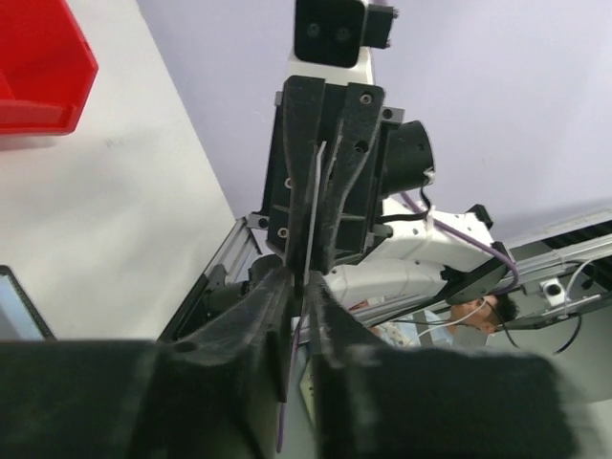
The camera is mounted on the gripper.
Along the gripper's axis, how far is the red plastic bin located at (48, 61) ahead of the jaws? 22 cm
In image terms, is the red plastic bin left of the end effector? Reply YES or NO. YES
